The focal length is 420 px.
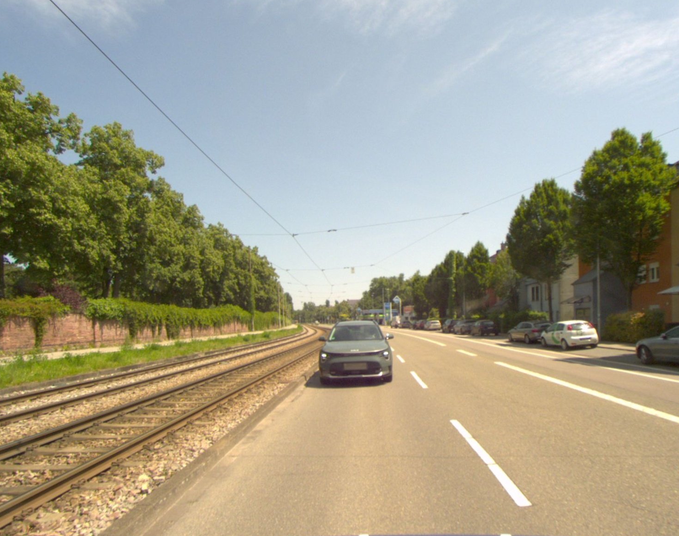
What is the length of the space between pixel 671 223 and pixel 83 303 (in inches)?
1351

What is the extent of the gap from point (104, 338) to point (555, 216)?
33.1 metres

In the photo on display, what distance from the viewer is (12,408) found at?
8853mm

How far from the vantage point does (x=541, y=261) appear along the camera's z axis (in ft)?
108

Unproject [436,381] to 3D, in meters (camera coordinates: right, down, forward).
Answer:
(2.57, 3.00, 10.59)

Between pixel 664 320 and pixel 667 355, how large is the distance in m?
14.8

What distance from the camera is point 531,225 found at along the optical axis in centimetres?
3368

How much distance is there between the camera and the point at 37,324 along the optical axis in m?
20.3

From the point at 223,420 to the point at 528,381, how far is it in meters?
7.24

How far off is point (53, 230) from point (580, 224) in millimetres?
30620

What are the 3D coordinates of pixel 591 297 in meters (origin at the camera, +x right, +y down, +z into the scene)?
(17.82, 2.16, 28.57)

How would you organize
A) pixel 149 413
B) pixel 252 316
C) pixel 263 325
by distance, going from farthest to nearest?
1. pixel 263 325
2. pixel 252 316
3. pixel 149 413

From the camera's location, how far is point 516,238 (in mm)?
34360

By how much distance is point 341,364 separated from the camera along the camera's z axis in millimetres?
9506

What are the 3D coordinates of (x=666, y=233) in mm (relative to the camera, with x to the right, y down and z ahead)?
(19983, -2035, 24900)

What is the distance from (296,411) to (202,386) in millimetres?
4236

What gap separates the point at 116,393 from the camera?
987 cm

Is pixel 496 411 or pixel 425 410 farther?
pixel 425 410

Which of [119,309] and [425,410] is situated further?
[119,309]

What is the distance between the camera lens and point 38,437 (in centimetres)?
657

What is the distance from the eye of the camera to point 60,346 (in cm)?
2169

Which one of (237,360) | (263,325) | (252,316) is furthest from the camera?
(263,325)

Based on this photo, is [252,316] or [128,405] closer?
[128,405]
